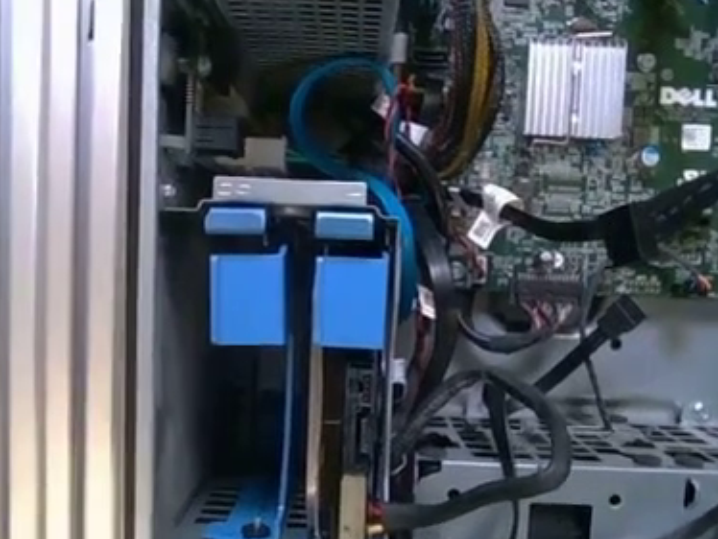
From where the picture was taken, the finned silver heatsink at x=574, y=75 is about 335 millimetres away.
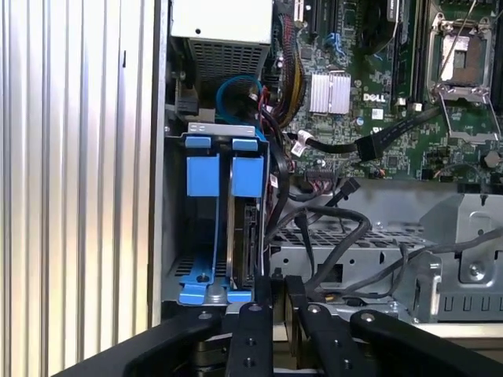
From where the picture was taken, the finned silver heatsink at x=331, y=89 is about 339 millimetres away.
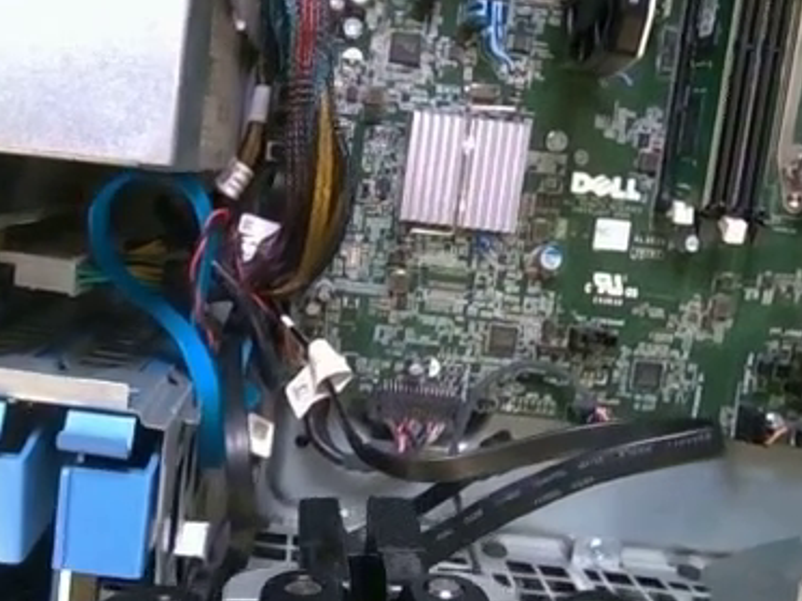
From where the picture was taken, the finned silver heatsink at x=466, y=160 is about 312 millimetres away.
